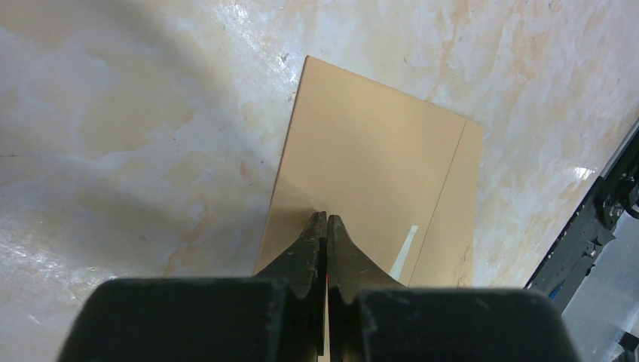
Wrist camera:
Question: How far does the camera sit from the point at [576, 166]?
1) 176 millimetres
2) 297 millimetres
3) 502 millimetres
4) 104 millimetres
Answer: 2

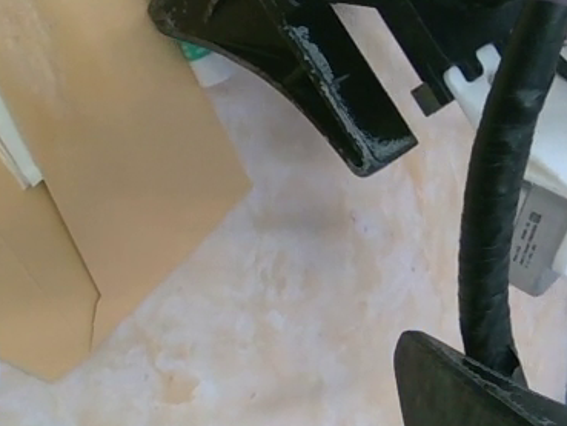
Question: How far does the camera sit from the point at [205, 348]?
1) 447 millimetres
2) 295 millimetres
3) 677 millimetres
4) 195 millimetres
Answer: 2

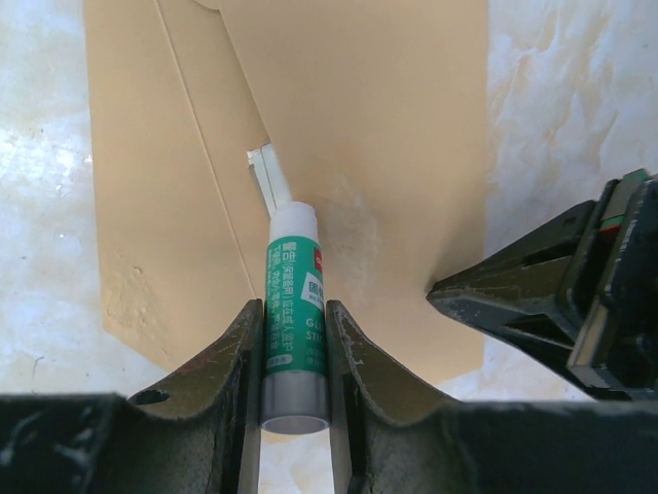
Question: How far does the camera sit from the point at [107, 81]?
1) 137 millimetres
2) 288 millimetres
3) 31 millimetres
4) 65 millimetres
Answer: 1

